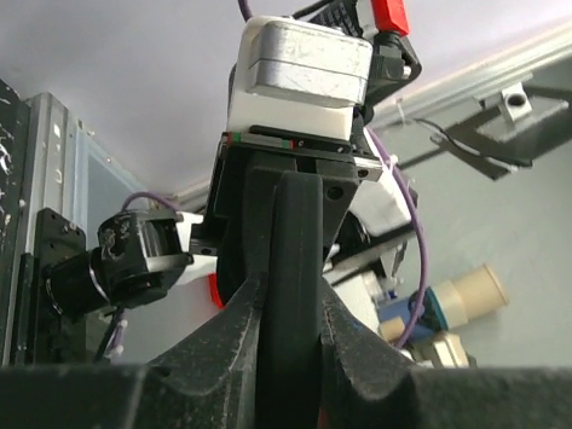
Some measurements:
Tell me the distance from the camera to the phone case at pixel (x=287, y=254).
Around 11.5 cm.
Camera-to-surface at (x=531, y=175) range?
272.0 cm from the camera.
The surface at (x=530, y=141) or the surface at (x=385, y=220): which one is farther away from the camera?
The surface at (x=530, y=141) lies farther out.
Where along the depth axis is the surface at (x=560, y=353), counting from the camera?
Its depth is about 227.7 cm.
Estimate depth: the surface at (x=91, y=140).
The camera is 70.9 cm from the surface at (x=91, y=140).
What's the range from the camera to the surface at (x=518, y=412)?
Close to 3.1 cm.
What's the distance to the surface at (x=524, y=244) from the camera position?
Maybe 255.8 cm.
